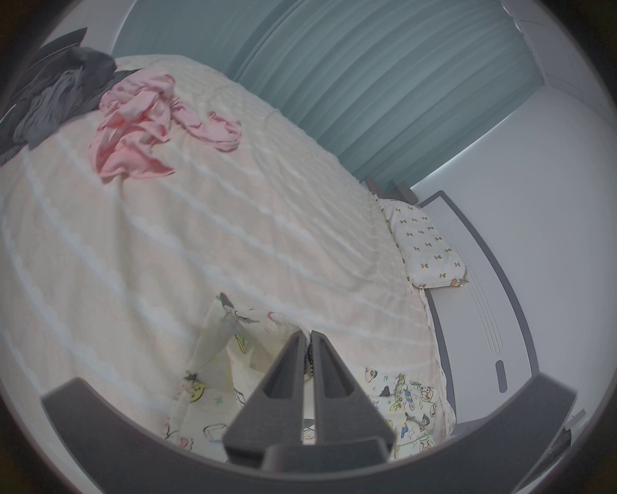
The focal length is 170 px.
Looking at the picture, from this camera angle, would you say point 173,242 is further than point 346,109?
No

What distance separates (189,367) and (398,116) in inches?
61.24

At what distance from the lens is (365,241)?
0.555 m

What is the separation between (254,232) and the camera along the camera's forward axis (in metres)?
0.258

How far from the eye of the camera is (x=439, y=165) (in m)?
1.146

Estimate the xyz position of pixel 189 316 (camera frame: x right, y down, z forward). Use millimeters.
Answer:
(-118, 70, 138)

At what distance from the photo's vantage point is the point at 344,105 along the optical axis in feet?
3.039

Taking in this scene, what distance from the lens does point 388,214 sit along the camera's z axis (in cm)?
96.4

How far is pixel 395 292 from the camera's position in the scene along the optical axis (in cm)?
51.0

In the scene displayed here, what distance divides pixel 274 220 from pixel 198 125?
0.269 meters

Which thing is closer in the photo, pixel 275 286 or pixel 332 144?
pixel 275 286

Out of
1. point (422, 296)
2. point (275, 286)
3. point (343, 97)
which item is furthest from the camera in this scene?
point (343, 97)

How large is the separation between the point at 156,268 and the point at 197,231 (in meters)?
0.073

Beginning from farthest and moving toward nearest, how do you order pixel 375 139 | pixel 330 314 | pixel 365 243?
pixel 375 139 > pixel 365 243 > pixel 330 314

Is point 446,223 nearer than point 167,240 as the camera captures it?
No

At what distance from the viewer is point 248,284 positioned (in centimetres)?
20.4

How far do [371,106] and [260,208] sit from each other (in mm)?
1230

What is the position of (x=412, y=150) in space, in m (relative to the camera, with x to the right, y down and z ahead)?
(0.891, -0.822, 1.150)

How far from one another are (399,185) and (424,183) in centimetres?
23.6

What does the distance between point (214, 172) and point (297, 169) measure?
0.290 meters

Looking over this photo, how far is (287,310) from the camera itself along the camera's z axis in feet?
0.727

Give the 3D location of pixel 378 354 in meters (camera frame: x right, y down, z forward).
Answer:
(0.147, 0.225, 0.295)

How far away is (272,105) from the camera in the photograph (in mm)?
949
